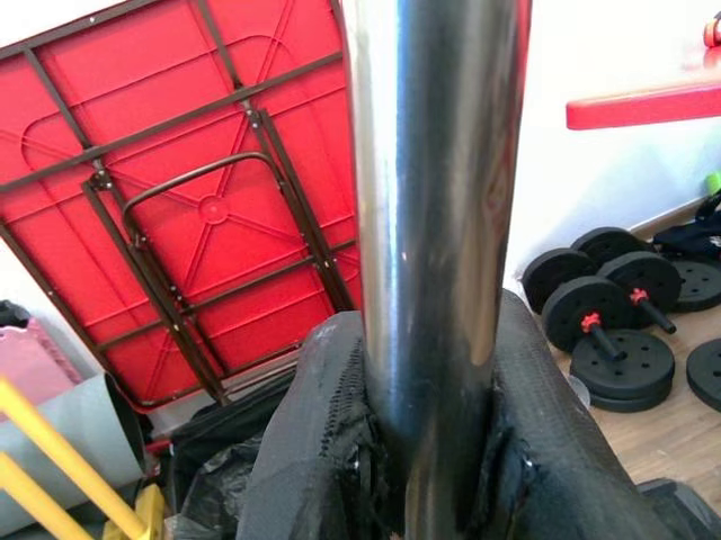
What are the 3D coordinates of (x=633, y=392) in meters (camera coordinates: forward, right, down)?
(0.945, 0.561, 0.257)

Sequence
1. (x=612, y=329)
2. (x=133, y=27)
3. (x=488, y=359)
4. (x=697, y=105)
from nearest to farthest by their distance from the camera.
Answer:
(x=488, y=359)
(x=697, y=105)
(x=133, y=27)
(x=612, y=329)

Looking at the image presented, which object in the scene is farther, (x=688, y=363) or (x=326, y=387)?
(x=688, y=363)

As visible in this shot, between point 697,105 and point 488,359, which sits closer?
point 488,359

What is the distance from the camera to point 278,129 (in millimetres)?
1044

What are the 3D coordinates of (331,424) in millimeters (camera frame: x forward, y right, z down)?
(61, -4, 21)

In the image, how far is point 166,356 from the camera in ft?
3.891

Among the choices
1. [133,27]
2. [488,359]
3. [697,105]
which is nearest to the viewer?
[488,359]

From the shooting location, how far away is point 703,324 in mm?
1107

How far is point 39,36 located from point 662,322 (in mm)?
1415

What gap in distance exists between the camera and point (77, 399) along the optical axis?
3.456 ft

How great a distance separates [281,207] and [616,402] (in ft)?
2.815

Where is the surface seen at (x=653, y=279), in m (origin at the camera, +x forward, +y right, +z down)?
(1.097, 0.701, 0.030)

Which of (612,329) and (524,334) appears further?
(612,329)

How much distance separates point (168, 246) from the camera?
3.560 ft

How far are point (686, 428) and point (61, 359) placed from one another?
1427 mm

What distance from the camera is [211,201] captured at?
106.8cm

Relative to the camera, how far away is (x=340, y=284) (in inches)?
44.86

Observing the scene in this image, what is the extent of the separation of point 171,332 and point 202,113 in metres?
0.512

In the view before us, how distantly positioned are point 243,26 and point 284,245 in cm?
49.1

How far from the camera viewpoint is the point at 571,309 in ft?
3.572

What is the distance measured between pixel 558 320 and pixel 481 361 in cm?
113.7

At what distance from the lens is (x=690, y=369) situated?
97.2 cm
